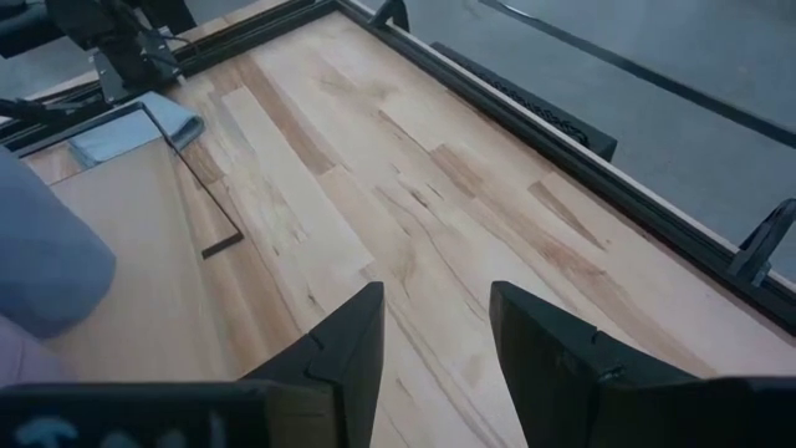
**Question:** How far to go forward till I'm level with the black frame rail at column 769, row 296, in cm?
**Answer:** 18.3 cm

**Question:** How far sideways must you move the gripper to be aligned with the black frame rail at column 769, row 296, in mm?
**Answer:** right 284 mm

